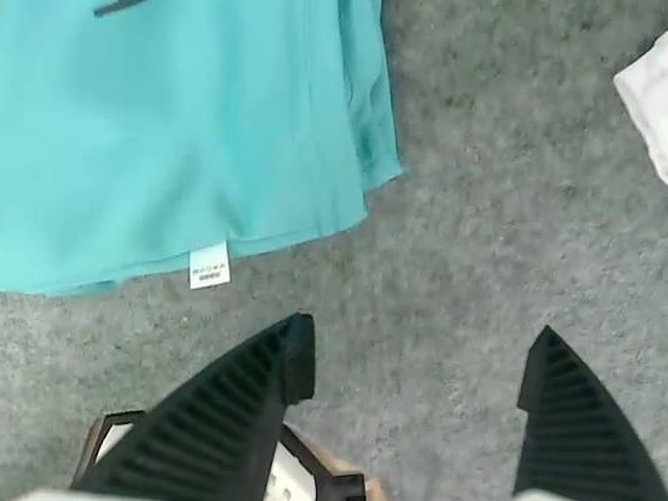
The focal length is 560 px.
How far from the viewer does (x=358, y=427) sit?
0.263 m

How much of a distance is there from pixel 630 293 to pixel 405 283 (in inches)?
3.83

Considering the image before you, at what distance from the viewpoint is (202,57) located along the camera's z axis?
18.0 cm

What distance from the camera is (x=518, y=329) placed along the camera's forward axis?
244 millimetres

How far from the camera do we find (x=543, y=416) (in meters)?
0.096

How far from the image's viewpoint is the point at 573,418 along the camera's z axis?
0.311 feet

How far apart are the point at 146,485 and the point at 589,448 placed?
67 millimetres

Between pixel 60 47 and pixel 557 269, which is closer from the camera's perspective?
pixel 60 47

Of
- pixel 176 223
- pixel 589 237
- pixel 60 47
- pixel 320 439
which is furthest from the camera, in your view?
pixel 320 439

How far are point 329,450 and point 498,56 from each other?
189 mm

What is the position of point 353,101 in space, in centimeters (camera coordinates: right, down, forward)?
(0.7, -5.2, 19.3)

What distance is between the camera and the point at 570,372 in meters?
0.107

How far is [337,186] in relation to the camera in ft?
0.634

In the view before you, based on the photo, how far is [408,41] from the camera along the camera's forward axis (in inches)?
7.93

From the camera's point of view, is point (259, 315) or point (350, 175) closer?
point (350, 175)

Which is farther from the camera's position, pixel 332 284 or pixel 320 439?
pixel 320 439

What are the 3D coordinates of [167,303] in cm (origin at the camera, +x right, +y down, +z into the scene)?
(-7.0, 2.2, 24.0)

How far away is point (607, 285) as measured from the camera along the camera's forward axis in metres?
0.237

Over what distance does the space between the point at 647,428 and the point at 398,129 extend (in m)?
0.188

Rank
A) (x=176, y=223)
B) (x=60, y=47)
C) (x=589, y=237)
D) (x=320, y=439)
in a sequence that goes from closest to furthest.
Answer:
(x=60, y=47) → (x=176, y=223) → (x=589, y=237) → (x=320, y=439)

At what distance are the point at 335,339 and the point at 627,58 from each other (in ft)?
0.525

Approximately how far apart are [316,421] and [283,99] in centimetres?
15.0

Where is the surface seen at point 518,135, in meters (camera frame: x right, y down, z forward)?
(0.071, -0.044, 0.214)
